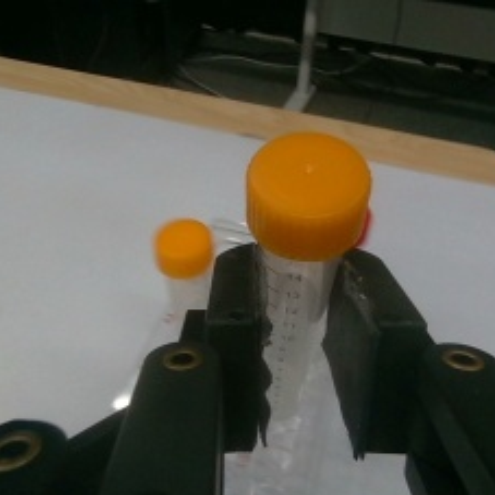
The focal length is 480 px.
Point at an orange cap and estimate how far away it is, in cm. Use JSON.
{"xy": [308, 179], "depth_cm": 6.2}
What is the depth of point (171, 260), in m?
0.16
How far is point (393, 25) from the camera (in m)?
1.55
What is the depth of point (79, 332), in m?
0.28
